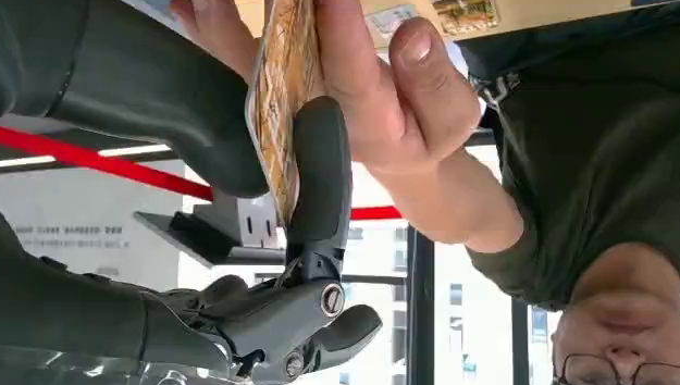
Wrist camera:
So how far is the spot at column 395, row 253 from the spot at column 620, row 221 in m? Number only.
2.706
How far is the spot at column 676, row 140 from me, looking through this camera in m? Number only.
0.704
distance camera the spot at column 518, row 2
Answer in m. Number only.
0.500
The spot at column 620, row 221 — depth in m? Number only.
0.702
Camera-to-spot at column 627, row 70 range in m? Number only.
0.760
